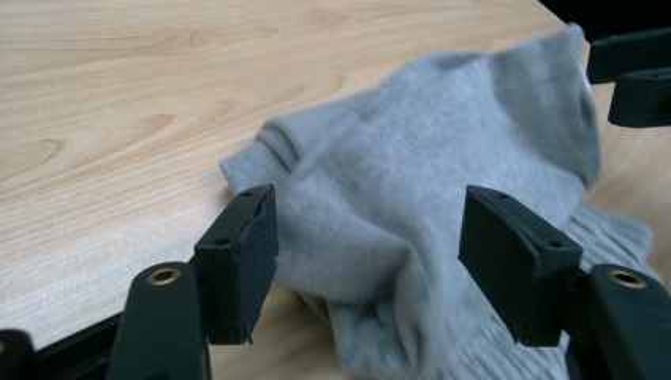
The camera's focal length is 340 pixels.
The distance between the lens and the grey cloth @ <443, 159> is 14.3 cm.
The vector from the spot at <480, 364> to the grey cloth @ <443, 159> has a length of 9.3 cm.
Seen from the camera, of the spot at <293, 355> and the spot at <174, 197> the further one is the spot at <174, 197>.
